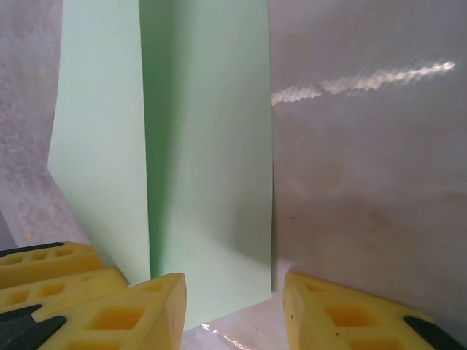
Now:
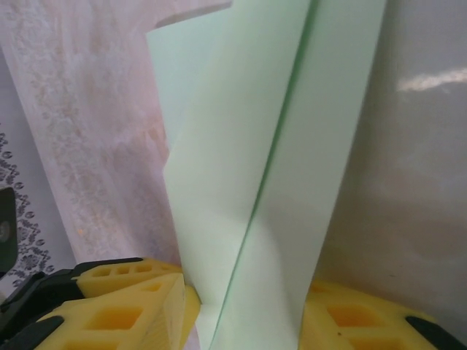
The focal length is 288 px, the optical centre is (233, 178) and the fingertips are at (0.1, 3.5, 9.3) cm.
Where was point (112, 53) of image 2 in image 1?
[36, 34]
